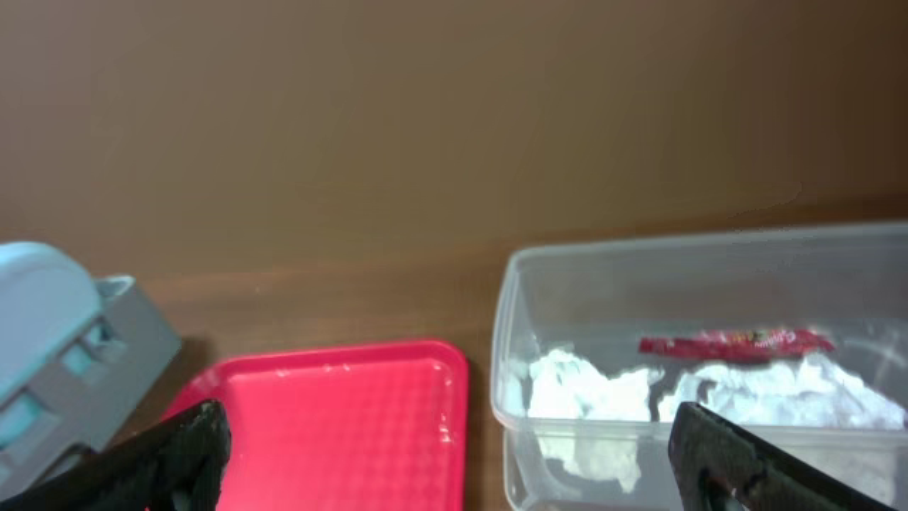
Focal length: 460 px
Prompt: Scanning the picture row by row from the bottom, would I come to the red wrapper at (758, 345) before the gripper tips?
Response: no

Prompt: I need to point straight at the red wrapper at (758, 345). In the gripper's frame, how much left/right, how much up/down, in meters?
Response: right 0.242 meters and down 0.145 meters

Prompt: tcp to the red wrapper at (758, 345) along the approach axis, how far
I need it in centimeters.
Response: 22.9 centimeters

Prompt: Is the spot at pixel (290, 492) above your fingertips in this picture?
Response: no

